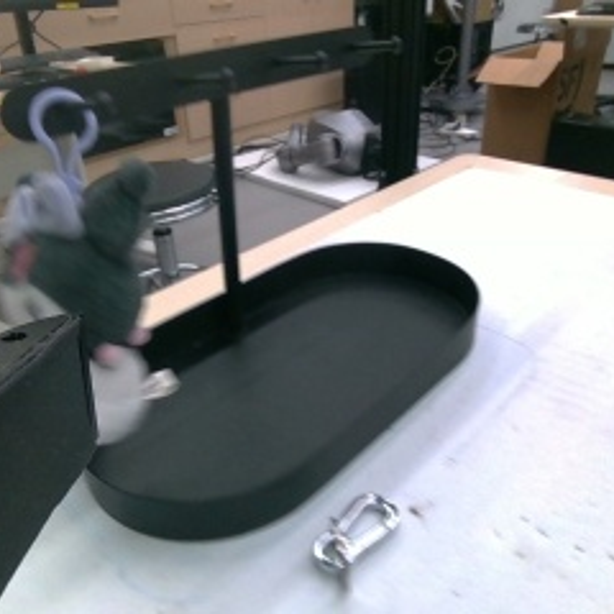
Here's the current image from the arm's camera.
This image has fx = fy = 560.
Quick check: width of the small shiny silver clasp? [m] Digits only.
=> 0.019
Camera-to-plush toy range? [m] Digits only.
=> 0.254
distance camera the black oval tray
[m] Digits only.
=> 0.380
